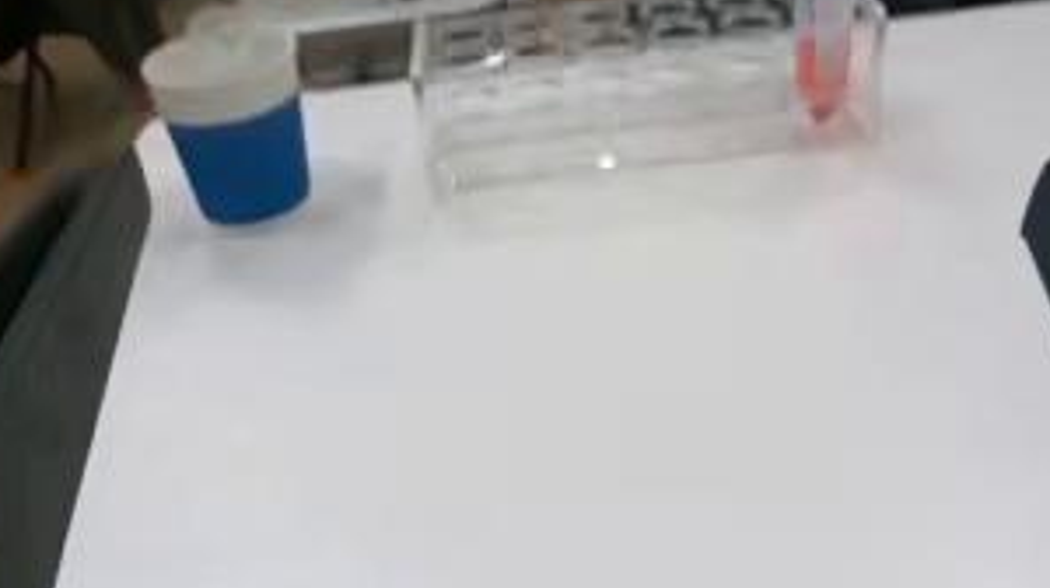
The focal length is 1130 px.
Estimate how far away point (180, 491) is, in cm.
42.5
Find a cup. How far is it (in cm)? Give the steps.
Location: (222, 75)
Edge pixels: (215, 32), (247, 221)
Apparent size = sqrt((247 - 215)^2 + (221 - 32)^2) = 192 px
Physical size ≈ 10.1 cm
Depth = focal length * physical size / apparent size = 1130 * 10.1 / 192 = 59.4 cm
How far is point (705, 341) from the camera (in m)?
0.460
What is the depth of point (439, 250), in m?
0.552
